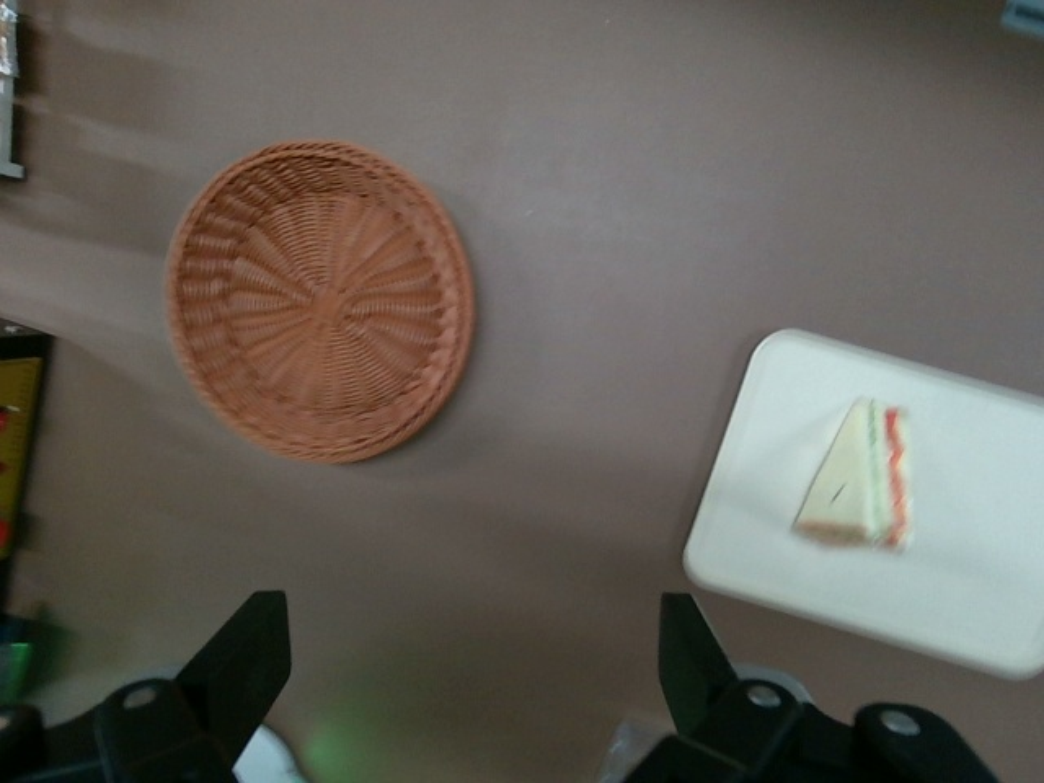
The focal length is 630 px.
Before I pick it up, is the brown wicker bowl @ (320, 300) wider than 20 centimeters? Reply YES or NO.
YES.
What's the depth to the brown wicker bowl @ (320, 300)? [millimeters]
Looks like 622 millimeters.
